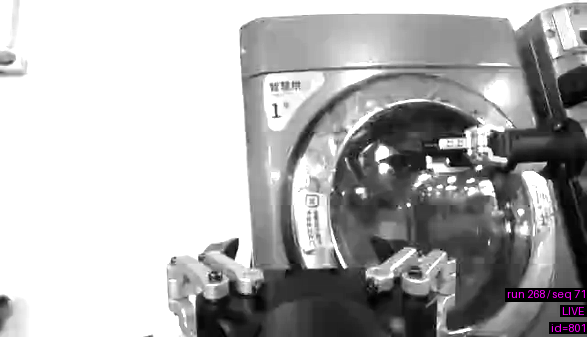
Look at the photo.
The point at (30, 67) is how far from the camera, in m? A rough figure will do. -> 1.4 m
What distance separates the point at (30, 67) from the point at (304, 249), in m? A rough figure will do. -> 1.6 m
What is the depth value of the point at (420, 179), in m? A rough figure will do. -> 0.7 m
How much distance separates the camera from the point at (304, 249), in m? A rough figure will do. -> 0.6 m
